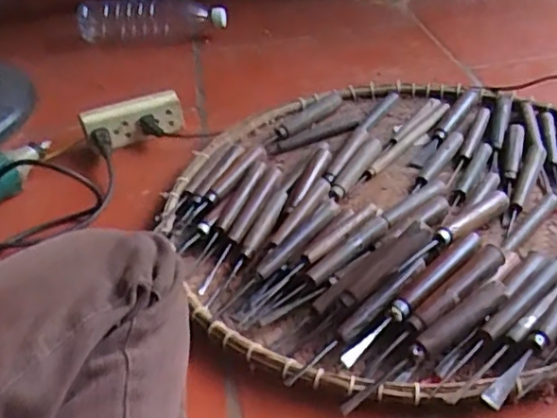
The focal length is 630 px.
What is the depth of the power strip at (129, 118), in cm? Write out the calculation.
Endpoints: (84, 134), (182, 109)
Real span ≈ 13.6 cm
Span in the image = √((182 - 84)² + (134 - 109)²) = 101 px
Depth = focal length × real span / span in the image = 630 × 13.6 / 101 = 84.8 cm
